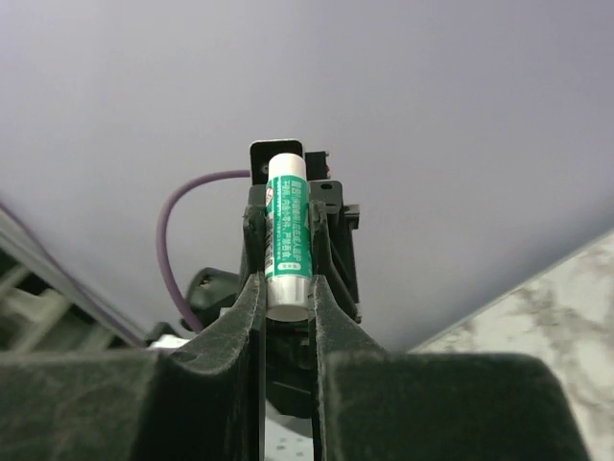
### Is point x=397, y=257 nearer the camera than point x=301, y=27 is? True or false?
false

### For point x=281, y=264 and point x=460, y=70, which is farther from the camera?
point x=460, y=70

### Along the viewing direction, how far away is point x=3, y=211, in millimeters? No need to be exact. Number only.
652

